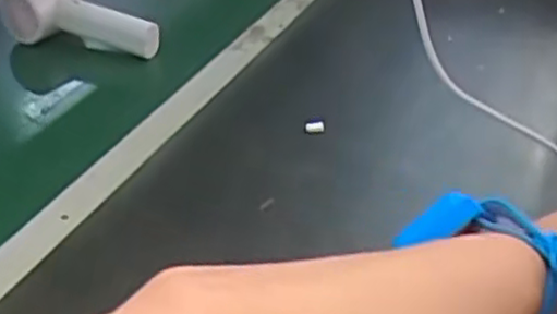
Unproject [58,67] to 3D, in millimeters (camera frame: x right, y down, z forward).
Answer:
(-203, -83, 721)

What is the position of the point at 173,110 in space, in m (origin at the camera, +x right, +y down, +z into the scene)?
(-0.077, -0.034, 0.580)

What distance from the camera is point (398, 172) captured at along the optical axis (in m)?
0.61

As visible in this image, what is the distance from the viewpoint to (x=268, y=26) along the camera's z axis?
732mm

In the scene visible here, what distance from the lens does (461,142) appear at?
22.85 inches

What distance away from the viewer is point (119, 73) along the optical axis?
0.69 m

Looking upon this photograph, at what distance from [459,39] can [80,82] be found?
0.35 metres

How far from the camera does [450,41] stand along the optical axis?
2.350 feet

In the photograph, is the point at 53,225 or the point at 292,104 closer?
the point at 53,225

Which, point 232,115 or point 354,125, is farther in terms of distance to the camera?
point 354,125

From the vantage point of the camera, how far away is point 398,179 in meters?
0.61

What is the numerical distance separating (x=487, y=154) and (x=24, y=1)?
1.370ft

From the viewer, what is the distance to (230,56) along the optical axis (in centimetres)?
67.0

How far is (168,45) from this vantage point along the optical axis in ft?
3.31

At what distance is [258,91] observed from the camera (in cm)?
68.8

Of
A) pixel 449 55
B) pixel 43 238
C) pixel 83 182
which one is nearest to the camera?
pixel 43 238

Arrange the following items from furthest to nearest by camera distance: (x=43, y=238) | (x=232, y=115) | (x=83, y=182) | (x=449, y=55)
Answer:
(x=449, y=55), (x=232, y=115), (x=83, y=182), (x=43, y=238)

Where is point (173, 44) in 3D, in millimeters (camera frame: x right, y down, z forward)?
(-134, -144, 1005)

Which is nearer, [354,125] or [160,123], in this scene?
[160,123]

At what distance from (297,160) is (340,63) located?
19.8 centimetres

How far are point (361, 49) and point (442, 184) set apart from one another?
20.4 centimetres

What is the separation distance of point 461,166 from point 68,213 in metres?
0.28

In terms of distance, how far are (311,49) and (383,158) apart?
0.568 feet
